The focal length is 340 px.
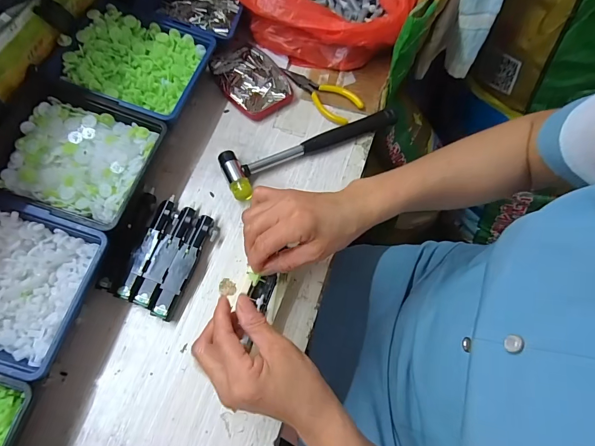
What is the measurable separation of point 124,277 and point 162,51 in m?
0.287

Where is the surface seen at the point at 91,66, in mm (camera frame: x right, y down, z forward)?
(-252, -190, 401)

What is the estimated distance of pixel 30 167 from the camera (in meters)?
0.354

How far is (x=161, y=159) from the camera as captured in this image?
0.424 metres

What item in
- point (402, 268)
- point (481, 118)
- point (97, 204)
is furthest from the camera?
point (481, 118)

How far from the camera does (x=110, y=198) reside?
367mm

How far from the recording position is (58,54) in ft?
1.282

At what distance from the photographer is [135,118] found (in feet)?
1.261

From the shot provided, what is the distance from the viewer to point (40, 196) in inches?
13.61

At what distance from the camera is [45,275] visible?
319 millimetres

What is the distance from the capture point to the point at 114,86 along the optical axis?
0.404 meters

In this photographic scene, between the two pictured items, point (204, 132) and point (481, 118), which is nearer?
point (204, 132)

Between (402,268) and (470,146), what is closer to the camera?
(470,146)

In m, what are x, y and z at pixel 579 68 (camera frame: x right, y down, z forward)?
(0.362, -0.201, 0.495)

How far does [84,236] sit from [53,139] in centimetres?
12.6

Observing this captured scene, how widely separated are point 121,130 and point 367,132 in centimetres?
30.4

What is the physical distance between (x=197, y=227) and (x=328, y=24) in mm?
302

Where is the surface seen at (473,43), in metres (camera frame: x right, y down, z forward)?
(0.220, -0.227, 0.471)

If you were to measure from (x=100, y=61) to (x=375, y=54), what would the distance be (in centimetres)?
36.0

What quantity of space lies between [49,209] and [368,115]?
1.279 feet

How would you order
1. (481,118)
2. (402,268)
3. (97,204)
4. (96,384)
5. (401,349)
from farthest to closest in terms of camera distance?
1. (481,118)
2. (402,268)
3. (401,349)
4. (97,204)
5. (96,384)

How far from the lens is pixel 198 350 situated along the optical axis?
25.6 cm

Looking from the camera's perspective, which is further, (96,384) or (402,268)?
(402,268)
